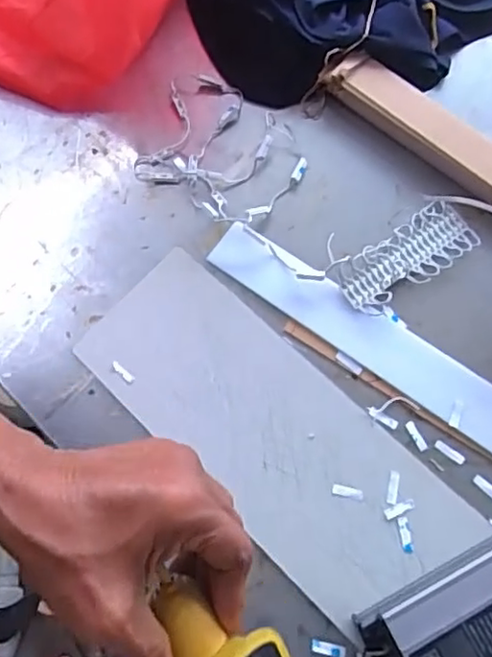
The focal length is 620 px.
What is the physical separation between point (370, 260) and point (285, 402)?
150mm

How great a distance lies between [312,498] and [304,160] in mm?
313

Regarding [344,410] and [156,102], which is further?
[156,102]

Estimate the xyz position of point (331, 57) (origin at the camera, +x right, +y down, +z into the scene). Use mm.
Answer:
(86, -272, 596)

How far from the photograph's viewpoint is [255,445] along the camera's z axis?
0.546 m

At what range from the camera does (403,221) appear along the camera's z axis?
0.587m

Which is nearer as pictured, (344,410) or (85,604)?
(85,604)

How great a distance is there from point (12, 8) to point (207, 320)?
1.227 ft

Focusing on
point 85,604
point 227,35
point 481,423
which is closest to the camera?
point 85,604

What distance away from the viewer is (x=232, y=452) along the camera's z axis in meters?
0.546

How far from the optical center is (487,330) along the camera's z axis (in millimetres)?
572

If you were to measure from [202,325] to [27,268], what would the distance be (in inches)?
7.05

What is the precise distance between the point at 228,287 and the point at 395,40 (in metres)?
0.294

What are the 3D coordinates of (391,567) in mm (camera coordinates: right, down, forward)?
(113, 183, 522)

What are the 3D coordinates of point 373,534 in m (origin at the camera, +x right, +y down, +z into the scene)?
(0.101, 0.160, 0.527)

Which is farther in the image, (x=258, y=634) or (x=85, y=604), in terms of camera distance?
(x=258, y=634)

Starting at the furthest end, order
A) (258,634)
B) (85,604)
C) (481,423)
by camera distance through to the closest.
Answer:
1. (481,423)
2. (258,634)
3. (85,604)

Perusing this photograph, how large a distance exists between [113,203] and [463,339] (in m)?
0.353

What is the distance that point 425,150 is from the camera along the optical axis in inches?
23.51

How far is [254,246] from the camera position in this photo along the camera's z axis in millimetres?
580

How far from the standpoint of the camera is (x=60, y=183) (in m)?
0.613

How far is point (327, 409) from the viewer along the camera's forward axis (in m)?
0.552

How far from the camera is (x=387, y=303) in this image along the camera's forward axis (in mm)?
567
